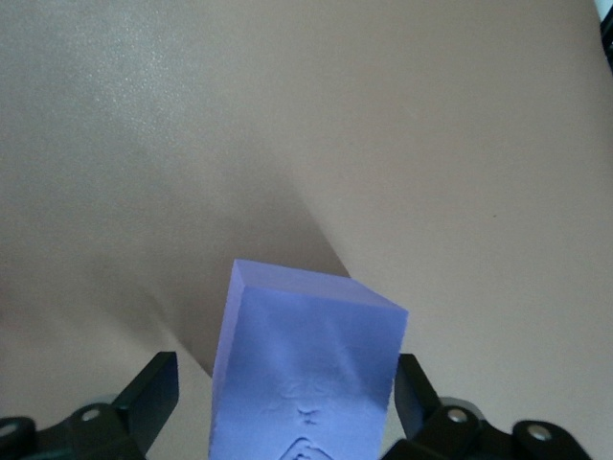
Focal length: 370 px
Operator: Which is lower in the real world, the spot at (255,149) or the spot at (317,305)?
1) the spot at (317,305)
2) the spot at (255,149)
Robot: 2) the spot at (255,149)
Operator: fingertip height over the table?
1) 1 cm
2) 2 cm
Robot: 2) 2 cm
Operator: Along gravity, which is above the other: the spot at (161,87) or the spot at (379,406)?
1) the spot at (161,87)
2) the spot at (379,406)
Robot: 2) the spot at (379,406)
